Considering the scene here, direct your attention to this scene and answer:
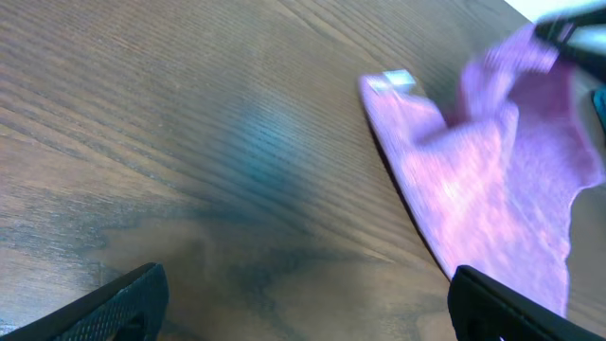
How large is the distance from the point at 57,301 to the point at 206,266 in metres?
0.06

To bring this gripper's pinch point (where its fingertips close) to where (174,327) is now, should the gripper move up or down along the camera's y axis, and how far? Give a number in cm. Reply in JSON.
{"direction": "down", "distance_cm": 4.2}

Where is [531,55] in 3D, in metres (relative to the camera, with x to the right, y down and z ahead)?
(0.168, -0.086, 0.226)

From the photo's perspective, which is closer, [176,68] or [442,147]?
[176,68]

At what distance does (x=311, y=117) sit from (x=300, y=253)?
0.335ft

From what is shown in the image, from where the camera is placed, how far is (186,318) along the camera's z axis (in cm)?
15.1

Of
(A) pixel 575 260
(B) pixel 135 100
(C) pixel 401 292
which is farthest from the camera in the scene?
(A) pixel 575 260

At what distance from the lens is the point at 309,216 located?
0.20m

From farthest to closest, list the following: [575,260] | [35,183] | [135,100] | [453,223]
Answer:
1. [575,260]
2. [453,223]
3. [135,100]
4. [35,183]

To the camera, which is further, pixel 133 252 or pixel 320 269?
pixel 320 269

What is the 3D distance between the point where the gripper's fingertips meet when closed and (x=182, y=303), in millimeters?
90

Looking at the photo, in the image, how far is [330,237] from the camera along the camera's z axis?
0.20 m

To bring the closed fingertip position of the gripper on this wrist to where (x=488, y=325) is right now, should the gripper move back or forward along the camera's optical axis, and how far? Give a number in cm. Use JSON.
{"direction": "back", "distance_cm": 1.9}

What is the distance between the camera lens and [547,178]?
0.33 metres

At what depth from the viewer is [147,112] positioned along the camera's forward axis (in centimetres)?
18.0

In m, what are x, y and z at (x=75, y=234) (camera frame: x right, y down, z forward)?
(-0.109, 0.030, 0.144)

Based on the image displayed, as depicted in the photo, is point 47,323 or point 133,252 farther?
point 133,252

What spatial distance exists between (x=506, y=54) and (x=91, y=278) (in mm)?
307

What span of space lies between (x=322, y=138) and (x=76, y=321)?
7.45 inches

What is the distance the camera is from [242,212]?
0.18 m

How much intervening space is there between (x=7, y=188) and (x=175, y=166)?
0.238 feet

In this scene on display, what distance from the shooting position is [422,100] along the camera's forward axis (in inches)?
12.10

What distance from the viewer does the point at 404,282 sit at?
0.715 feet

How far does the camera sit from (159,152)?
17.5 cm

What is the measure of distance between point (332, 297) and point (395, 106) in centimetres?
17.5

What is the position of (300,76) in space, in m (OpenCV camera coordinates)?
(-0.004, -0.076, 0.246)

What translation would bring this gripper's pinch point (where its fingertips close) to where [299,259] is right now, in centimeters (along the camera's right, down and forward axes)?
(-0.3, 2.0, 9.4)
